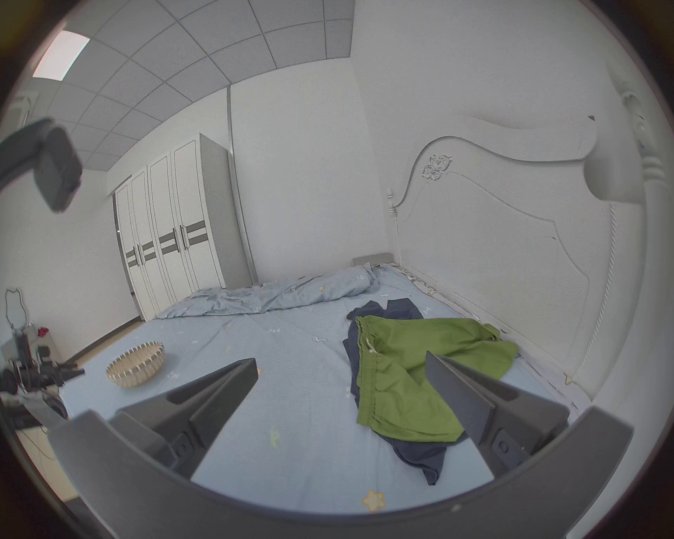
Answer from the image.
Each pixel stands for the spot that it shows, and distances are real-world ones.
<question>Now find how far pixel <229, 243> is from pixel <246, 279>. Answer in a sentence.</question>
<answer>A straight line from pixel <246, 279> to pixel <229, 243> would be 0.44 metres long.</answer>
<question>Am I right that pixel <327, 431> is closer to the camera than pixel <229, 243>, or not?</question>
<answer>Yes</answer>
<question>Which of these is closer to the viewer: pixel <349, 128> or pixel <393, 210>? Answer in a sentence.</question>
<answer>Measured from the camera, the closer of pixel <349, 128> and pixel <393, 210> is pixel <393, 210>.</answer>
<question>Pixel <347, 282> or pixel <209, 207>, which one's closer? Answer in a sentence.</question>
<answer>Depth-wise, of pixel <209, 207> and pixel <347, 282>, the nearer is pixel <347, 282>.</answer>
